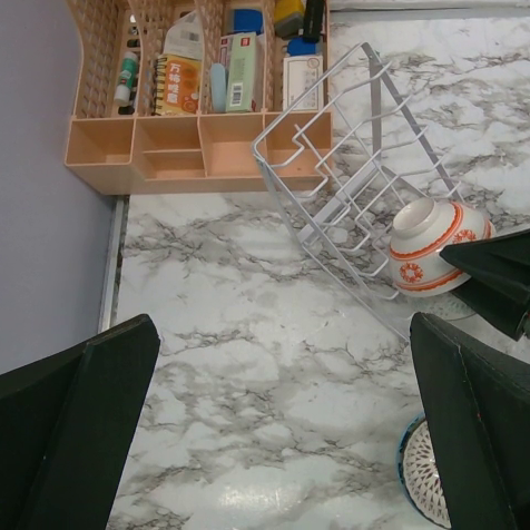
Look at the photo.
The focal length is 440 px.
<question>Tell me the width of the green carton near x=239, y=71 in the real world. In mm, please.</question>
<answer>42</answer>
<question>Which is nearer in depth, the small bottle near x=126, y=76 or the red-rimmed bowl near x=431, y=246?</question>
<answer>red-rimmed bowl</answer>
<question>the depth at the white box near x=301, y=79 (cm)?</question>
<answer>58.6</answer>
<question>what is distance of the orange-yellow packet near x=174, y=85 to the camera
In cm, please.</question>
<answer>59.3</answer>
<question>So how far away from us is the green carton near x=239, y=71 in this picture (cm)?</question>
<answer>55.8</answer>
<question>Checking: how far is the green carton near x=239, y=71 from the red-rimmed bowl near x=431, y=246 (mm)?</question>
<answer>344</answer>
